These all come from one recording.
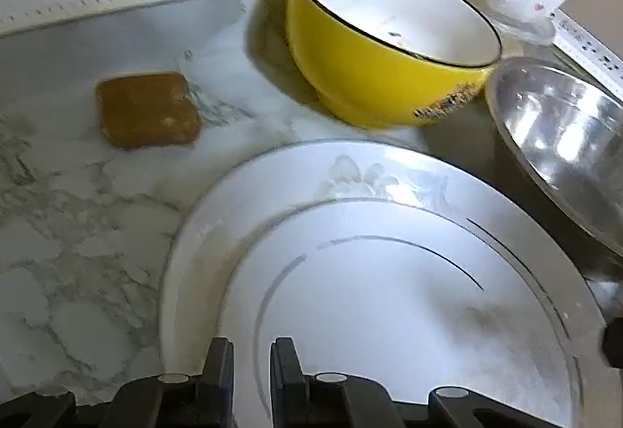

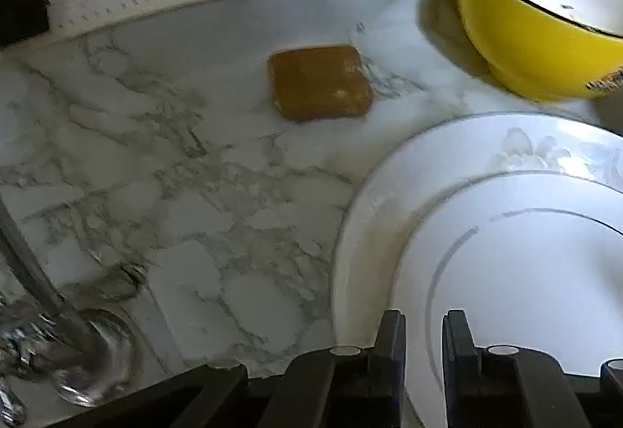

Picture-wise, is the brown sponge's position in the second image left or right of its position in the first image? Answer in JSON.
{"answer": "right"}
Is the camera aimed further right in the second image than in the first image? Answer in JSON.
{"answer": "no"}
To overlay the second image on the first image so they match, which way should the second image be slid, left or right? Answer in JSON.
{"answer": "left"}
